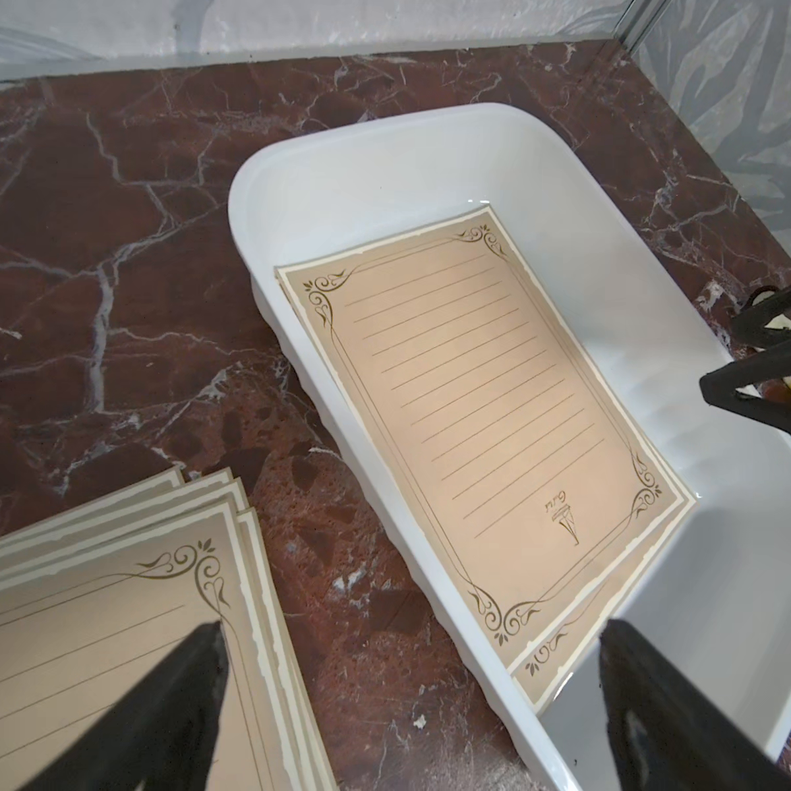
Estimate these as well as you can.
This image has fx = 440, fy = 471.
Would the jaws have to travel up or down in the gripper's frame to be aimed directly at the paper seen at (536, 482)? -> down
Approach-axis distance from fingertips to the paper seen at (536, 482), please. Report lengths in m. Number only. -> 0.167
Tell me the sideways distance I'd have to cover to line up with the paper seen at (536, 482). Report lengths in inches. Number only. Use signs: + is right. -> +3.1
